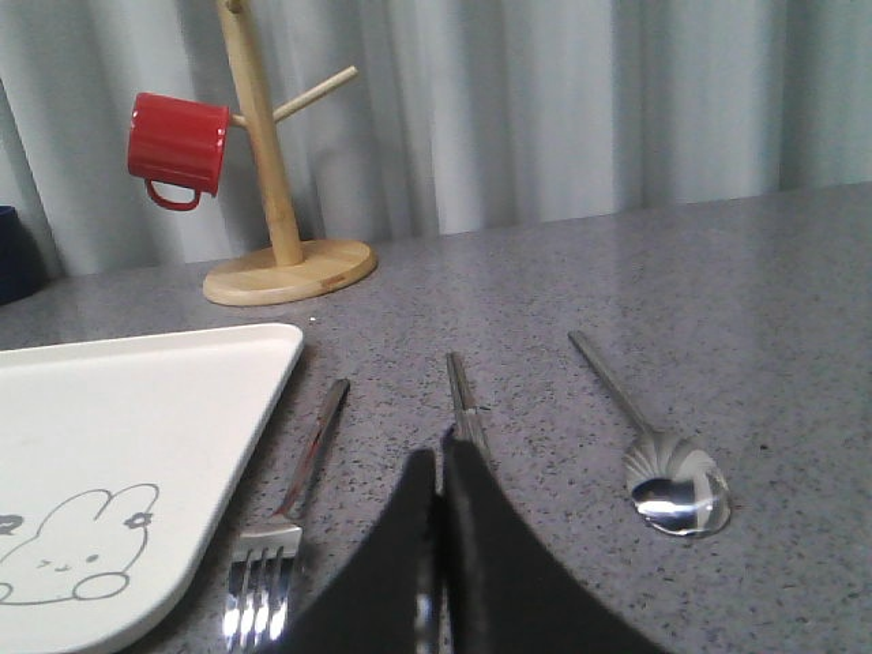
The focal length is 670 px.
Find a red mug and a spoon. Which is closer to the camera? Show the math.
Red mug: at (177, 142), depth ≈ 49.9 cm
Spoon: at (676, 487), depth ≈ 25.5 cm
Comparison: 25.5 < 49.9
Answer: spoon
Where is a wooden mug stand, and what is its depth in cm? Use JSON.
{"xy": [294, 269], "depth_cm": 57.0}
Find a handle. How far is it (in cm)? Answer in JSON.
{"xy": [319, 435], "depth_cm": 33.2}
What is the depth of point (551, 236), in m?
0.61
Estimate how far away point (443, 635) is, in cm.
8.7
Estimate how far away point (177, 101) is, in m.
0.51
